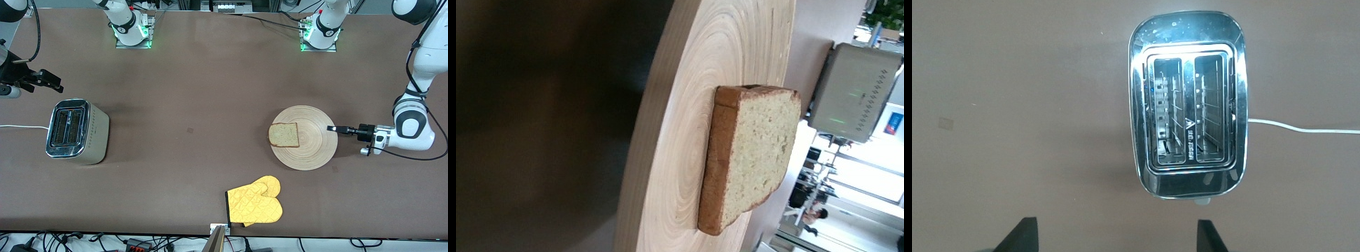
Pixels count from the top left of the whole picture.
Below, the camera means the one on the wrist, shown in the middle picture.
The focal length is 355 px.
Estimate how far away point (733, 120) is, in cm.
18.2
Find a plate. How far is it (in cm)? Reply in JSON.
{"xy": [718, 60], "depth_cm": 17.8}
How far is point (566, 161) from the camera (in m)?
0.180
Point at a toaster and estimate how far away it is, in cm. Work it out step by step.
Position in the image: (859, 79)
Opposite edges: (835, 136), (870, 47)
Size in the image = sqrt((870 - 835)^2 + (136 - 47)^2) = 96 px
Physical size ≈ 24.2 cm
Distance from the camera = focal length * physical size / size in the image = 355 * 24.2 / 96 = 89.5 cm
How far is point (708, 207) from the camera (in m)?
0.203
